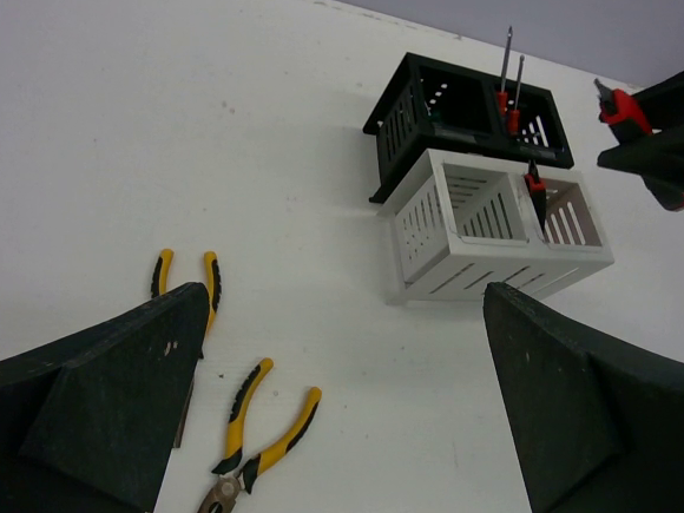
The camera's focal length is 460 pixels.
Input: find the forward offset of the red-and-black utility knife at pixel (x=623, y=113) from the fingertips along the tool axis
Output: 6 inches
Input: Give me the fingertip distance to the pliers at pixel (x=227, y=469).
Output: 11 inches
Input: How much left-right adjustment before the fingers are lined up with the red-and-black utility knife at pixel (x=623, y=113)?
Output: right: 7 inches
